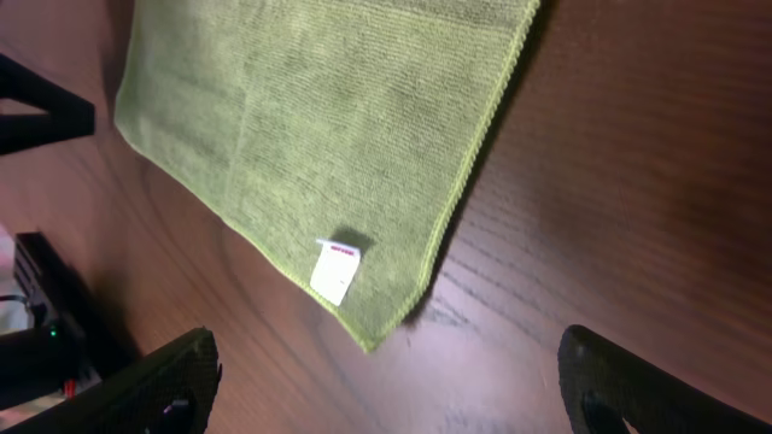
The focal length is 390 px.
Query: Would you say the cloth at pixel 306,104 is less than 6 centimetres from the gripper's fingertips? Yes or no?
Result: no
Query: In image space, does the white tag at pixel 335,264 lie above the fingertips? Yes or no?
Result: yes
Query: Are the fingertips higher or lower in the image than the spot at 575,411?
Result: higher
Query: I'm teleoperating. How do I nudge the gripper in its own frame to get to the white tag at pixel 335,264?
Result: 2.4 centimetres to the left; 3.3 centimetres down; 9.6 centimetres forward
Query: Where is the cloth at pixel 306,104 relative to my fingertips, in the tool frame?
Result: 4.1 centimetres to the left; 3.9 centimetres up; 13.9 centimetres forward
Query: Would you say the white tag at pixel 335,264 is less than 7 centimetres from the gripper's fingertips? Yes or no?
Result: no
